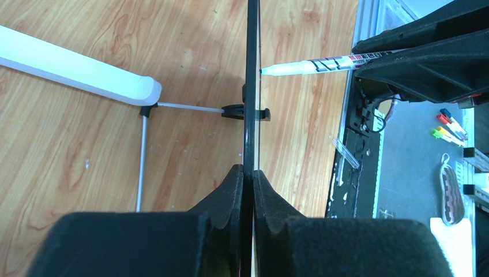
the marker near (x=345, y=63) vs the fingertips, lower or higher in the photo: Higher.
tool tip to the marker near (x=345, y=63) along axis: 7.2 cm.
